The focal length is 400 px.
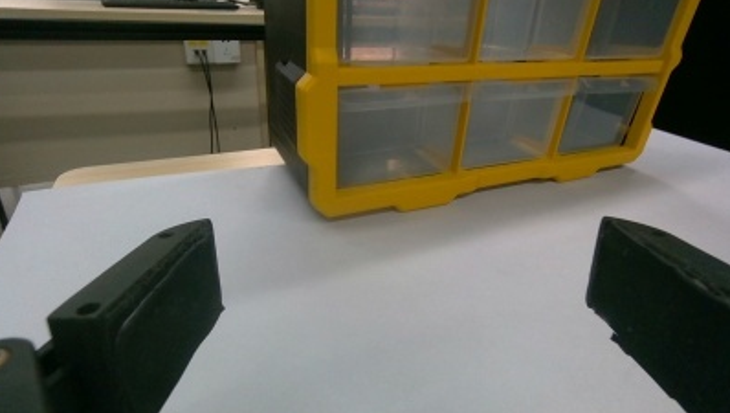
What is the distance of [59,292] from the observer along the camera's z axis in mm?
231

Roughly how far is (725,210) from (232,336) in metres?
0.45

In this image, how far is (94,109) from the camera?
4.435ft

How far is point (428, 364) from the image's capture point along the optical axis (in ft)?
0.66

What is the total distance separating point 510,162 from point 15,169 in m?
1.67

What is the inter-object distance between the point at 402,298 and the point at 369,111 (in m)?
0.14

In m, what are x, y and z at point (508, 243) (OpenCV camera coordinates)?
(0.111, 0.028, 0.307)

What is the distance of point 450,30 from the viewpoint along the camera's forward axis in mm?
297

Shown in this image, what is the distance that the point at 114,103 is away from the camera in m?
1.36

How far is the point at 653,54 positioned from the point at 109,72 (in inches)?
59.12

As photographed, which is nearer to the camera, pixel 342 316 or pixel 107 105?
pixel 342 316

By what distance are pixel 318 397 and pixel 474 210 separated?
22.1 centimetres

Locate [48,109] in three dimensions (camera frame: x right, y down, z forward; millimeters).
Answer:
(-1060, -326, 1310)

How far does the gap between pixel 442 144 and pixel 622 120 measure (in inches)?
9.25

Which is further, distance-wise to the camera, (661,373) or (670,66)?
(670,66)

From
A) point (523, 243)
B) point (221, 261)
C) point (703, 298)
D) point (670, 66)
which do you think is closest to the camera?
point (703, 298)

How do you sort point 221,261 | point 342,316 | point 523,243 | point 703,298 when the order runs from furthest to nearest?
point 523,243 → point 221,261 → point 342,316 → point 703,298

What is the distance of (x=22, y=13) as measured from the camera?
3.720 feet

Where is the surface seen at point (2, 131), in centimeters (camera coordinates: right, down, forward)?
(-120.2, -25.0, 129.7)

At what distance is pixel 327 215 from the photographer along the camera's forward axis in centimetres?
31.1

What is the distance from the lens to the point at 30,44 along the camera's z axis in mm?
1217

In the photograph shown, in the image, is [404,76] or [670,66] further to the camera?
[670,66]

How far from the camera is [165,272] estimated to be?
0.07 m
